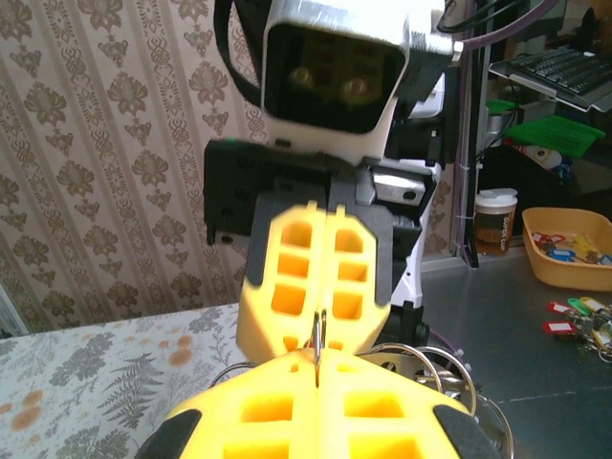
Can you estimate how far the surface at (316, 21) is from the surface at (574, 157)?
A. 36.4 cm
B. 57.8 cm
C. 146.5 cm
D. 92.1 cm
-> C. 146.5 cm
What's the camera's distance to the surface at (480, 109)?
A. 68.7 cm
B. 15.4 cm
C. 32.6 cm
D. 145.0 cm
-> A. 68.7 cm
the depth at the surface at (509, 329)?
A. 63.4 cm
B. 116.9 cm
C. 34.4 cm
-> A. 63.4 cm
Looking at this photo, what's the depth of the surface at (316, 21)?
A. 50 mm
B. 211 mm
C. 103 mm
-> C. 103 mm
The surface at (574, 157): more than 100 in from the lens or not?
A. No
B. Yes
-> A. No
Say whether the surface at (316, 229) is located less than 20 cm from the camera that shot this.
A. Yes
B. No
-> A. Yes
